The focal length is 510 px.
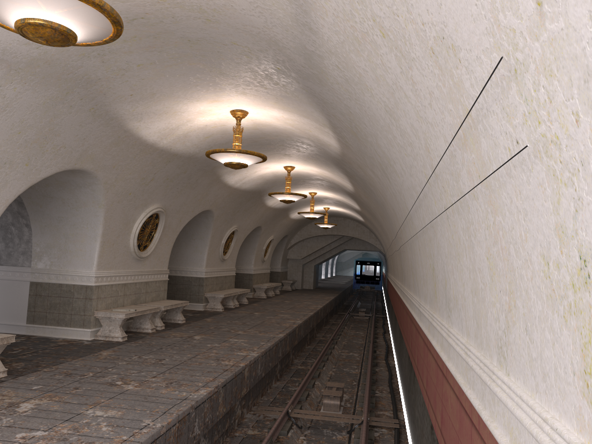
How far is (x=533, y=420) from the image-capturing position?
5.09 ft

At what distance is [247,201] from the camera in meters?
15.9

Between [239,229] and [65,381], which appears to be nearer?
[65,381]

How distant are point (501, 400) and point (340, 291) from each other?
27602 mm

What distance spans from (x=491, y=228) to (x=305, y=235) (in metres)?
25.5

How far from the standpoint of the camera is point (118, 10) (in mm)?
5066

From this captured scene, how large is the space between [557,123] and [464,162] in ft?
3.54

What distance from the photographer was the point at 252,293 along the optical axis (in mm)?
21218

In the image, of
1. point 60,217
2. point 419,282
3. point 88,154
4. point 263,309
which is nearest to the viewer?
point 419,282

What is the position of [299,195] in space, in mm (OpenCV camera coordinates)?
(79, -668, 12748)

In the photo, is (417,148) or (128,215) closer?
(417,148)

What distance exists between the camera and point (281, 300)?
20177 millimetres

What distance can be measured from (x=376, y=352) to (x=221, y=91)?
10.5 meters

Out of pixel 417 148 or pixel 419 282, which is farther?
pixel 419 282

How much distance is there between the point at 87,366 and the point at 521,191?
6.98m

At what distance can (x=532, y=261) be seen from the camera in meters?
1.53

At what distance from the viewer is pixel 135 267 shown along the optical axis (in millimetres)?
10877

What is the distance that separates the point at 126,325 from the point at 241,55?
681 cm

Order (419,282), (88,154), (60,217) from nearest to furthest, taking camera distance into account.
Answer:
(419,282) → (88,154) → (60,217)

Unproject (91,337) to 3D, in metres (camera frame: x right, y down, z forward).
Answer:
(-3.71, 2.10, 9.28)

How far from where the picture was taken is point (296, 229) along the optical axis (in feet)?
86.6

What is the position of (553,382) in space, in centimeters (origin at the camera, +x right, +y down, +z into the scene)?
(71, 44, 142)

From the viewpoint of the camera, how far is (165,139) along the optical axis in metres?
8.93
